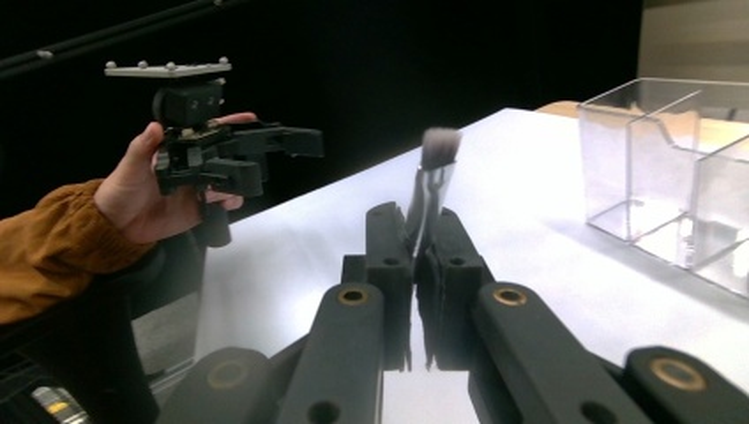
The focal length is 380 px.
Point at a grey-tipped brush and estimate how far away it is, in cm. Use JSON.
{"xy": [440, 143], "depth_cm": 7.3}
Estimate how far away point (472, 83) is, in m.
1.162
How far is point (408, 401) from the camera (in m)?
0.224
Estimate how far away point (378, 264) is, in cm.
7.8
